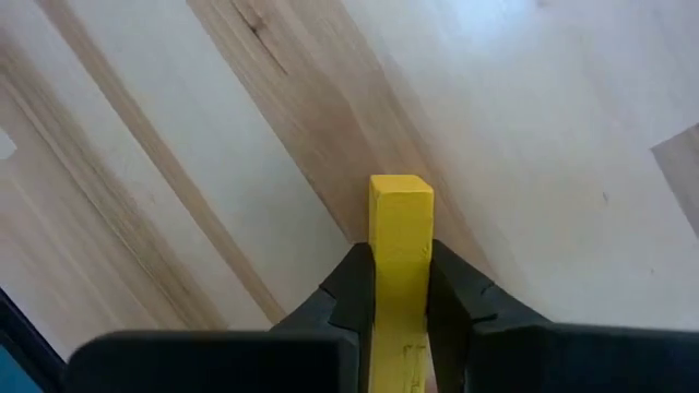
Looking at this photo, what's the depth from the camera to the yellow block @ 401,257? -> roughly 8.9 centimetres
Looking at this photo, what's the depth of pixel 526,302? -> roughly 11.5 centimetres
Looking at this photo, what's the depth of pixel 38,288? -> roughly 14.9 centimetres
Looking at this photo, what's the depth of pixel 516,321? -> roughly 6.1 centimetres
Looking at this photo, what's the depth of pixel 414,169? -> roughly 11.0 centimetres
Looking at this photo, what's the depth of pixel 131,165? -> roughly 12.6 centimetres
